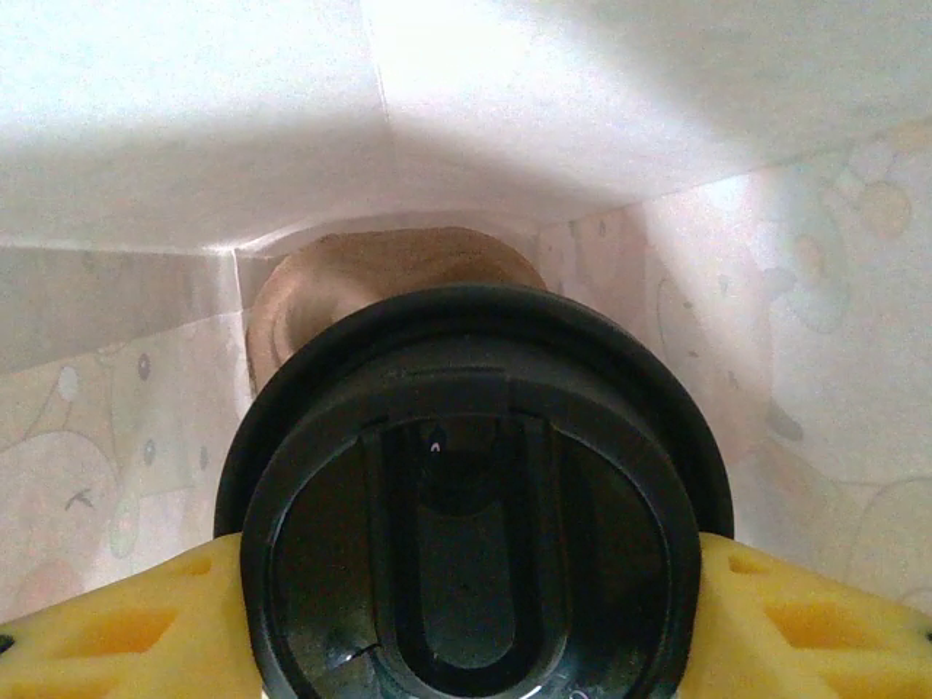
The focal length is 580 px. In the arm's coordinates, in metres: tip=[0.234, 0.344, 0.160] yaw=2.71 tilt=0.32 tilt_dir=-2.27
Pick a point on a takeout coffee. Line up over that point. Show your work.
Takeout coffee: pixel (474, 510)
Spot straight below the gripper: (470, 572)
Gap right in the picture ≈ 0.000 m
Gap up in the picture ≈ 0.015 m
Picture right, in the arm's axes = (cos(yaw), sin(yaw)) = (cos(2.71), sin(2.71)) = (-0.908, 0.418)
Picture up, in the arm's axes = (-sin(yaw), cos(yaw)) = (-0.418, -0.908)
Move = gap right × picture right + gap up × picture up = 0.000 × (-0.908, 0.418) + 0.015 × (-0.418, -0.908) = (-0.006, -0.014) m
New position = tip + move = (0.234, 0.344) + (-0.006, -0.014) = (0.228, 0.330) m
Distance to move = √((-0.006)² + (-0.014)²) = 0.015 m
Already lined up (within 0.02 m)? 0.015 < 0.02, so yes
